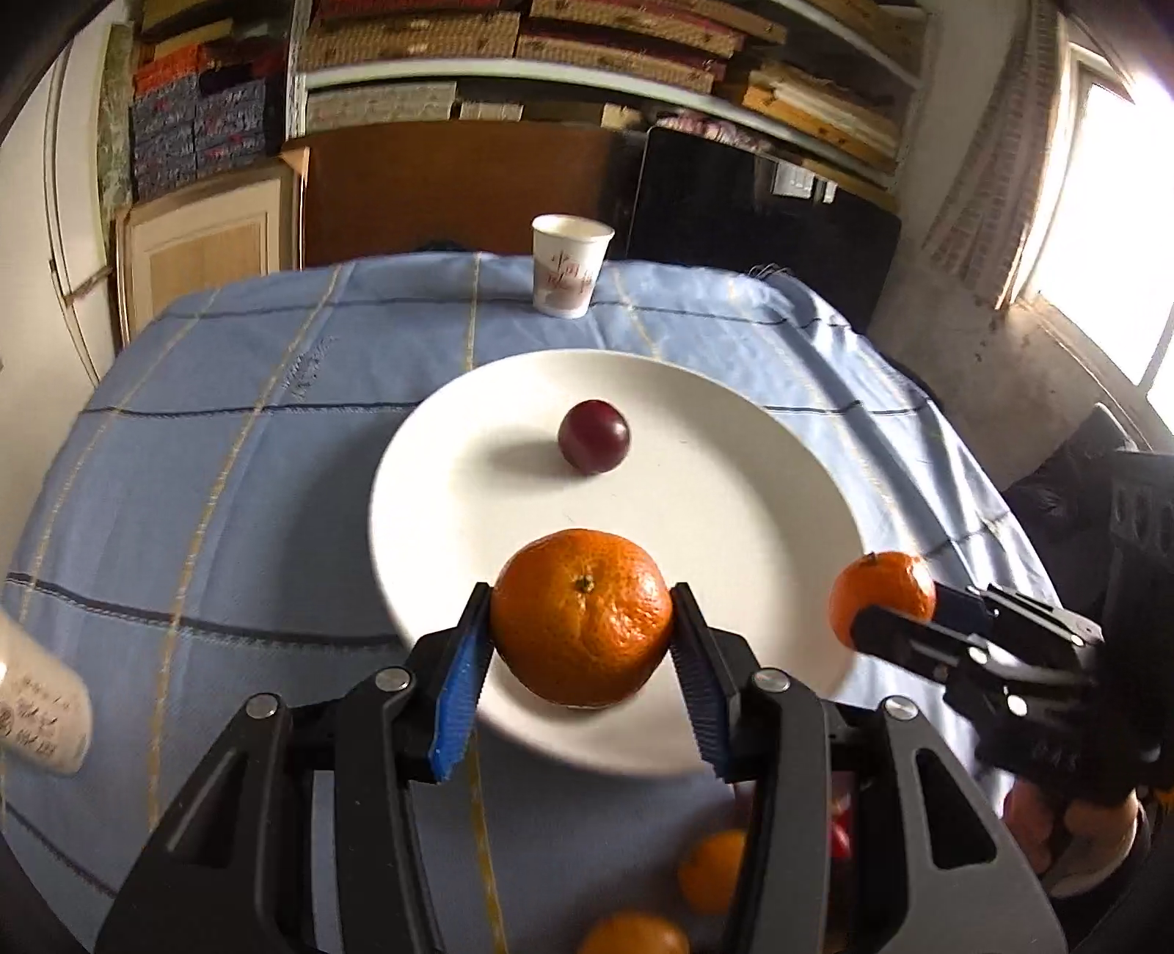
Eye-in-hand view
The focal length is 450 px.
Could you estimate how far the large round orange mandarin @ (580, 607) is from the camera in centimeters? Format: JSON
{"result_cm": 9.7}
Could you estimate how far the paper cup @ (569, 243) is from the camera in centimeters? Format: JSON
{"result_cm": 34.2}
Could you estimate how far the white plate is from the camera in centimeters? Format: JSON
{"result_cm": 25.8}
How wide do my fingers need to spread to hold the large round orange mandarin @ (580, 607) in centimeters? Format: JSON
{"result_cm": 4.4}
